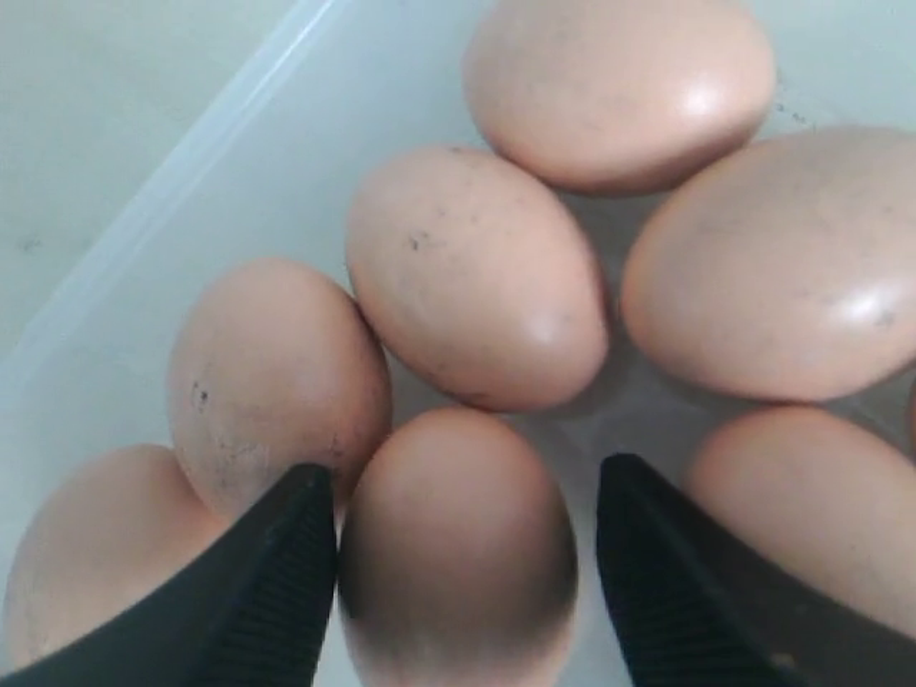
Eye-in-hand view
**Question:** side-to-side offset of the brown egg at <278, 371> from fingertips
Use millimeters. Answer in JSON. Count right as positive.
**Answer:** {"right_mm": -33}

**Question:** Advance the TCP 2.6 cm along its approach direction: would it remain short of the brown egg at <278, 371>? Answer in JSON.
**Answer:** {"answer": false}

